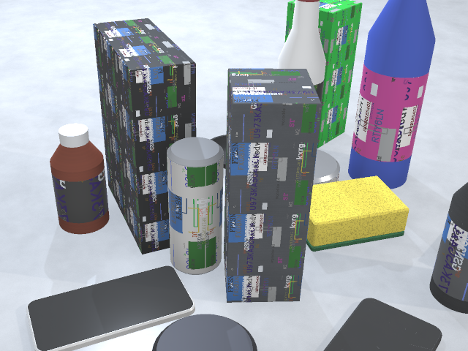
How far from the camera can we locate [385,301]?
0.58m

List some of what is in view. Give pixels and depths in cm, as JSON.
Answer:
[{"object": "bottle", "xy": [79, 181], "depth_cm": 62.4}, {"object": "phone", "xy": [108, 309], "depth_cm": 54.9}]

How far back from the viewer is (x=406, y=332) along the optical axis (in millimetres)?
536

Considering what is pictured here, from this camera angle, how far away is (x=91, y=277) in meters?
0.60

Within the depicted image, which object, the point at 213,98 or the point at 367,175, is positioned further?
the point at 213,98

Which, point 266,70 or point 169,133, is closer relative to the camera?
point 266,70

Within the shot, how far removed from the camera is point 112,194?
728mm

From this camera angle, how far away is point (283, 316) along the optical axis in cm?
56.0

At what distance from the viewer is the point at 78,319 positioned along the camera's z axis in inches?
21.15

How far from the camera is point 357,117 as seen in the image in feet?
2.43

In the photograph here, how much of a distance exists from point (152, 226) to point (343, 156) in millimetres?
325

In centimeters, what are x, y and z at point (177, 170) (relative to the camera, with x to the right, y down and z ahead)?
(-5.1, -0.4, 54.3)

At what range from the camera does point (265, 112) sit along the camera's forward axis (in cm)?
47.0

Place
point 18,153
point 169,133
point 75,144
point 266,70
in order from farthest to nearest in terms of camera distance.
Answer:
point 18,153, point 75,144, point 169,133, point 266,70

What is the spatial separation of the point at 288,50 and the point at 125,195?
0.27m

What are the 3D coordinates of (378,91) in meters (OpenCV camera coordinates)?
(0.168, -0.098, 0.695)

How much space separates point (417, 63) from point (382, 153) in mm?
118

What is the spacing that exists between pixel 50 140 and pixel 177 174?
36.4cm
